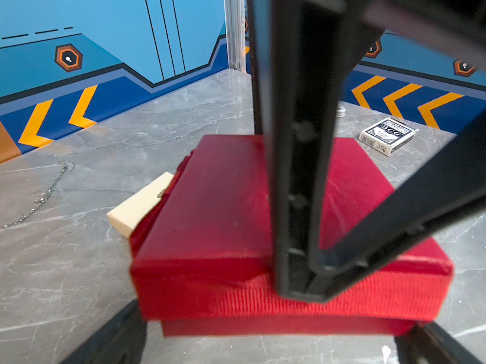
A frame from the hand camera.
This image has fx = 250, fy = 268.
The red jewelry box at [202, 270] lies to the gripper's left.
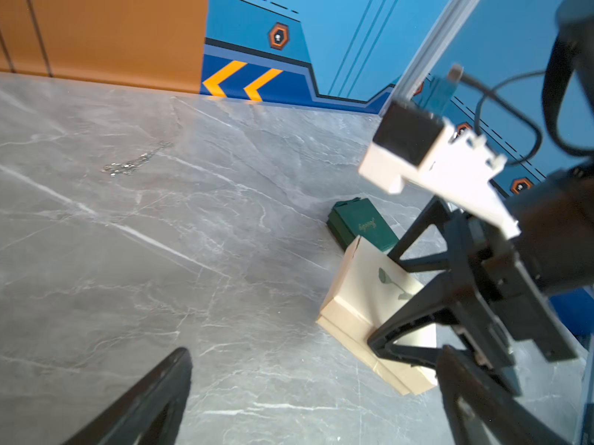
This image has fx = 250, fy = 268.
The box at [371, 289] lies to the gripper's right.
